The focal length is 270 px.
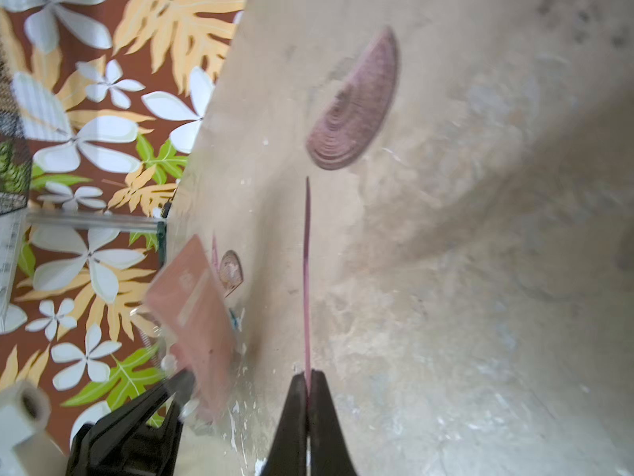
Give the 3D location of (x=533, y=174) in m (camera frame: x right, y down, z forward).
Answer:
(0.089, -0.024, 0.115)

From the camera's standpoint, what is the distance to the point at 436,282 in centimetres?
14.4

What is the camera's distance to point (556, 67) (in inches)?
4.36

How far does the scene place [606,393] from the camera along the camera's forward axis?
97 millimetres

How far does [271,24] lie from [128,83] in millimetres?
344

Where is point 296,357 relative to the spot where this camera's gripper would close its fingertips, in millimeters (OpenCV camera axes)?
(-14, 49, 143)

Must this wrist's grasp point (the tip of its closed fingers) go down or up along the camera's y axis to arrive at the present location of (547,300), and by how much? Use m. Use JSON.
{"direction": "up", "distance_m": 0.027}

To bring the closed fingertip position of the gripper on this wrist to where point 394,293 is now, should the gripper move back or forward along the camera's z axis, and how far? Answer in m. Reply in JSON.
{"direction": "forward", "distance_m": 0.068}

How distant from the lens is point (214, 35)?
0.446 metres

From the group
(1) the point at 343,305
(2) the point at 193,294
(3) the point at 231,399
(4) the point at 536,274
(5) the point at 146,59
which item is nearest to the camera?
(4) the point at 536,274

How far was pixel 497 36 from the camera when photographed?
12.7 cm

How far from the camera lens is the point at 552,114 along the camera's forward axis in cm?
11.1

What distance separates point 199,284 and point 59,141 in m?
0.598

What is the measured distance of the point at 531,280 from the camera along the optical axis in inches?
4.48

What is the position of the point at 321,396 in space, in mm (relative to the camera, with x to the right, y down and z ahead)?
(1, 45, 81)

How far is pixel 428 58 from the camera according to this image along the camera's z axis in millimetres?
153

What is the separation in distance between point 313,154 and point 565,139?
0.530 ft

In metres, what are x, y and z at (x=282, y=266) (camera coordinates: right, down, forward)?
(-0.035, 0.026, 0.262)

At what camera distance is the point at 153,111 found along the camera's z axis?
1.777 ft

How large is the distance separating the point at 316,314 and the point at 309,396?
13.8 centimetres

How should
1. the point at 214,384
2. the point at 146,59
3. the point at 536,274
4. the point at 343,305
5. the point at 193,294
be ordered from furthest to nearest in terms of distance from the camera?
the point at 146,59 > the point at 214,384 > the point at 193,294 > the point at 343,305 > the point at 536,274

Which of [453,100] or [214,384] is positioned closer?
[453,100]

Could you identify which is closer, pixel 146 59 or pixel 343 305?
pixel 343 305

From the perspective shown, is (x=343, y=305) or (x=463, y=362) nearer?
(x=463, y=362)

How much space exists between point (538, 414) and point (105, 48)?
2.102 feet

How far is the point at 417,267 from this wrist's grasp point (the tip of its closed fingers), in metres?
0.090

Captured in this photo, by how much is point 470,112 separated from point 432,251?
2.62 inches
